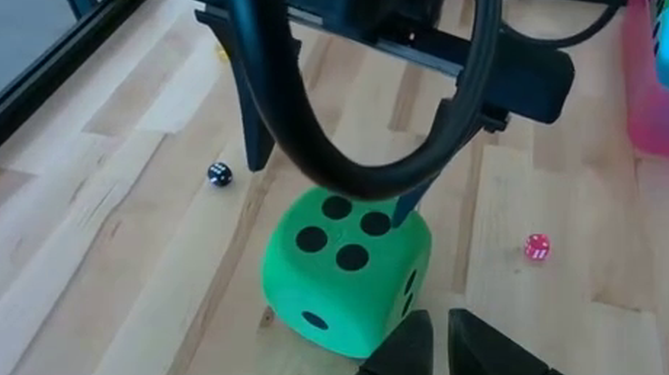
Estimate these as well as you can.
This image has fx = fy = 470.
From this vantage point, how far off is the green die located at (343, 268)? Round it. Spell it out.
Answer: Twenty-five centimetres.
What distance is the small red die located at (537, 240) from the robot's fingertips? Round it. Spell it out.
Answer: Twenty-six centimetres.
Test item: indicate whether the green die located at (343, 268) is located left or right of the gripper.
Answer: Left.
